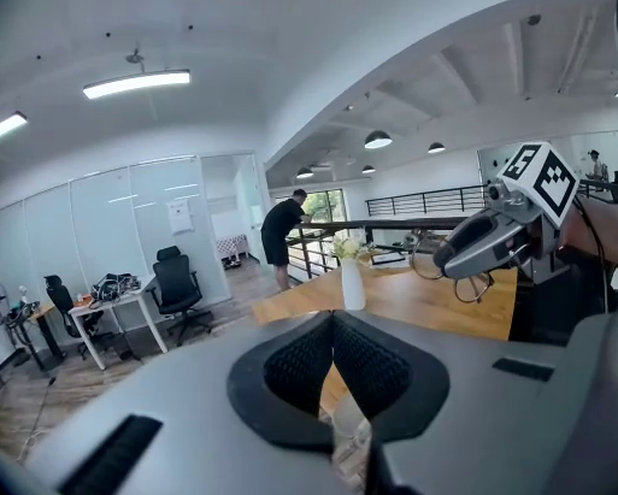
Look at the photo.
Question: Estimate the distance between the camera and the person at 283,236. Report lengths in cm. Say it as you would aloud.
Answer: two hundred forty-eight centimetres

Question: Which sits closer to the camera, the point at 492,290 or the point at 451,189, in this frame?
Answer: the point at 492,290

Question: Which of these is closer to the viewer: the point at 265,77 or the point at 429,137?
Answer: the point at 265,77

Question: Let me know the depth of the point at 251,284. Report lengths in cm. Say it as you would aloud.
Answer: three hundred sixty-five centimetres

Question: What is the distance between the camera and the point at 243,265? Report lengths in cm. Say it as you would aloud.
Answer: five hundred sixteen centimetres

